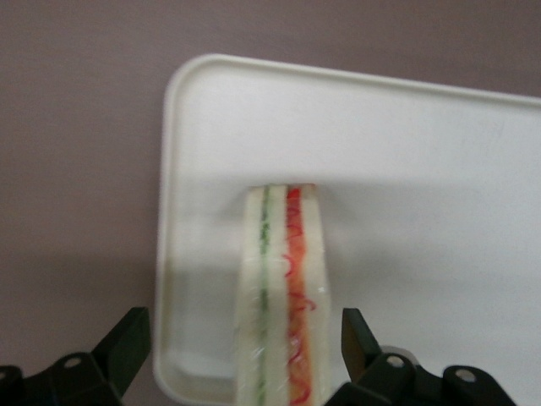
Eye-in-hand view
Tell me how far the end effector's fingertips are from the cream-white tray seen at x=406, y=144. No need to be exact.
about 16 centimetres

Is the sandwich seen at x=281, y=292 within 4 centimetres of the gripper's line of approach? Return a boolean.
true

